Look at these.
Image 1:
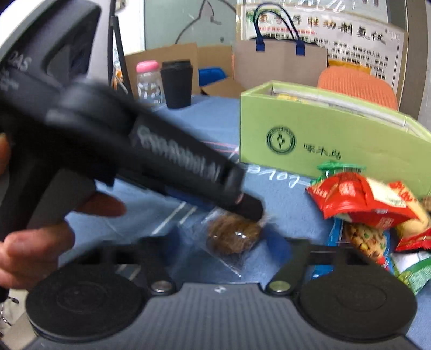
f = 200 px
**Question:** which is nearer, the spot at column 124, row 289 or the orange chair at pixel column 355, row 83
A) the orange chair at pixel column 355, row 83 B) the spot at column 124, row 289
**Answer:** B

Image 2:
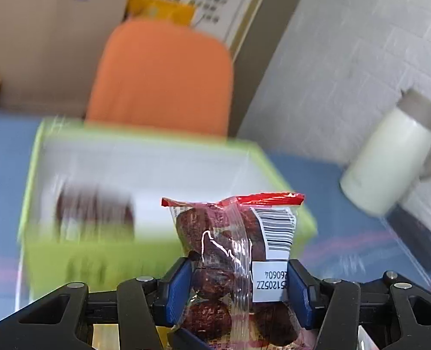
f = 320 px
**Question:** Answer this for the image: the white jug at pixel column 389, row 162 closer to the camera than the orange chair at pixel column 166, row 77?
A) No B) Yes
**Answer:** B

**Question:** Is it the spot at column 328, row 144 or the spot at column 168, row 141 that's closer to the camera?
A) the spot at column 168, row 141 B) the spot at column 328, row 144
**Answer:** A

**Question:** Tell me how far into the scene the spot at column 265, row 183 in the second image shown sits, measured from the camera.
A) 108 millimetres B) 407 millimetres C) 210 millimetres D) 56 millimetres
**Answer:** B

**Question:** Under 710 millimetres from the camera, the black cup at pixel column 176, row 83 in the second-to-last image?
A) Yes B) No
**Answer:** A

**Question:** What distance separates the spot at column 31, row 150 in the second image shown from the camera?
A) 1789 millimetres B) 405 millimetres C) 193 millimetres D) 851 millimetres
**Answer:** B

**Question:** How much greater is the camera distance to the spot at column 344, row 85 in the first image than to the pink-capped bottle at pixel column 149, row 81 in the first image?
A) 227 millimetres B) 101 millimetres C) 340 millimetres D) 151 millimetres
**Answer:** B

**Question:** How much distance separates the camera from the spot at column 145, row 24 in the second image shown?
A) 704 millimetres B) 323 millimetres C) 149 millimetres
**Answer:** A

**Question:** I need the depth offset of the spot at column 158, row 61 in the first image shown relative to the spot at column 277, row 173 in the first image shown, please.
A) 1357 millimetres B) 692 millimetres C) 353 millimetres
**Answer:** C

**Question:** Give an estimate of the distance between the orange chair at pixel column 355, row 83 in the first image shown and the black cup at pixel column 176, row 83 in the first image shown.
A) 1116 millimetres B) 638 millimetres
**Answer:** B

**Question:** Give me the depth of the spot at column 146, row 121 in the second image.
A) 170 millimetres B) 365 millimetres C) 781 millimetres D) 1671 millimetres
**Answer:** C

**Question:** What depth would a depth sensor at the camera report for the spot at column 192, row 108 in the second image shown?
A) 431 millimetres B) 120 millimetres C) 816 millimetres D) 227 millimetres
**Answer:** C

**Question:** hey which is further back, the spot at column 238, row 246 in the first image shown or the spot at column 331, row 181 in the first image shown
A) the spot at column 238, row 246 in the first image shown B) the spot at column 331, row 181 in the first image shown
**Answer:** B

